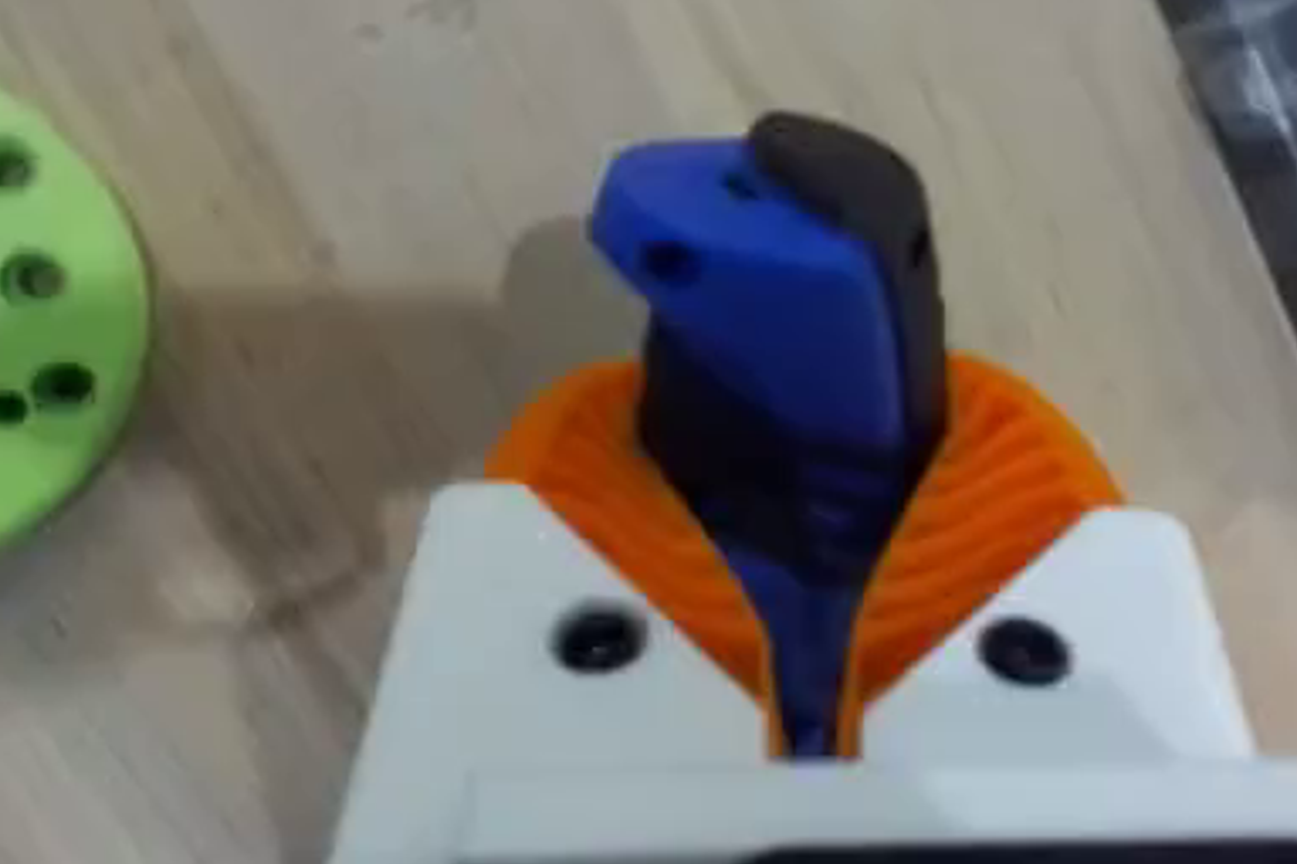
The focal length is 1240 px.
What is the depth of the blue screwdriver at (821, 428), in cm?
17.2
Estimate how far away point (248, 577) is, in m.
0.239
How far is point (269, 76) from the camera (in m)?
0.237
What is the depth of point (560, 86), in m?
0.262
